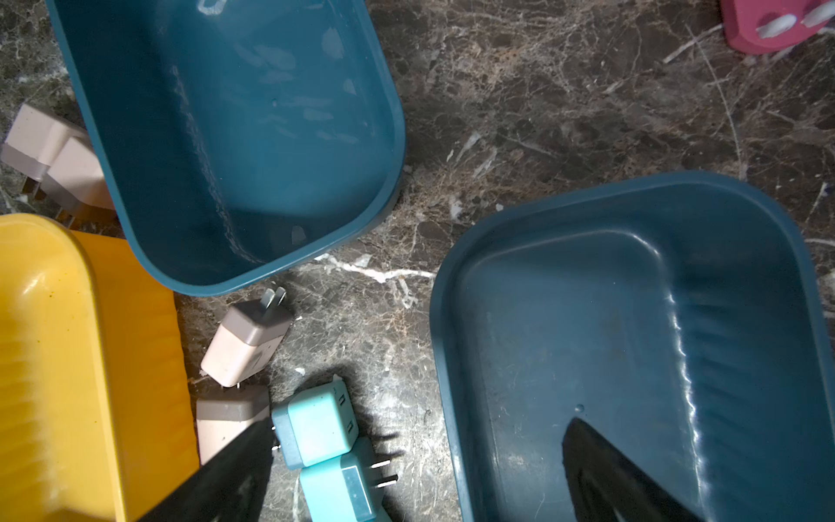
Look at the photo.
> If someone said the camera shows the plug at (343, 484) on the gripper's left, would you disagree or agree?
agree
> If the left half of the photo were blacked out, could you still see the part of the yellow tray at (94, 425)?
no
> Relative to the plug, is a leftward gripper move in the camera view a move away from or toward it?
toward
